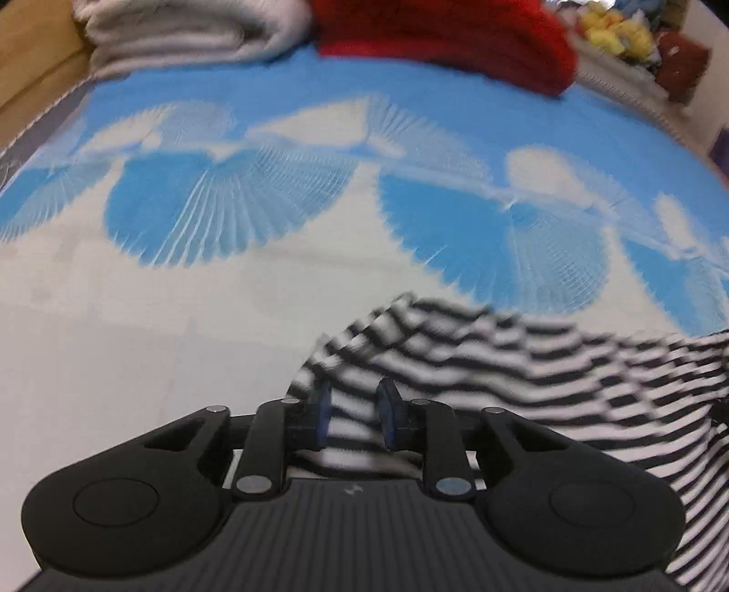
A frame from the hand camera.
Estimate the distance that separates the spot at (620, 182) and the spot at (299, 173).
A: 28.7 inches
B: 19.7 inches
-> B: 19.7 inches
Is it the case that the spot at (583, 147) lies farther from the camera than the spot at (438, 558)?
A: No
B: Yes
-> B: Yes
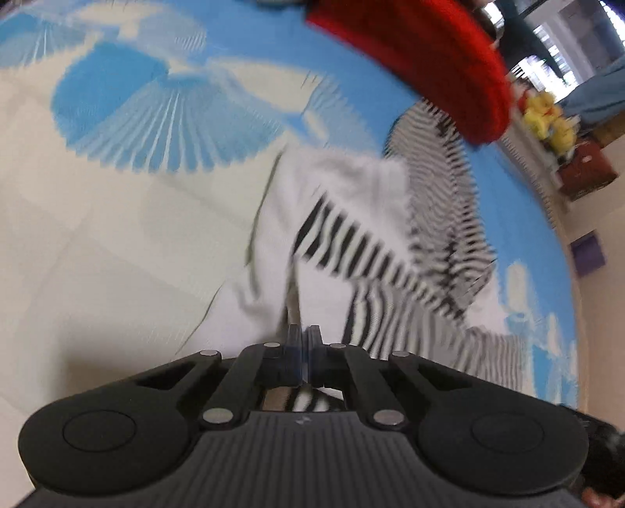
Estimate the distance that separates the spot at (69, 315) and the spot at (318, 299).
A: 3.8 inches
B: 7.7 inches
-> B: 7.7 inches
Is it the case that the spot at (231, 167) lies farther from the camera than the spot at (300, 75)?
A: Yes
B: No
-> B: No
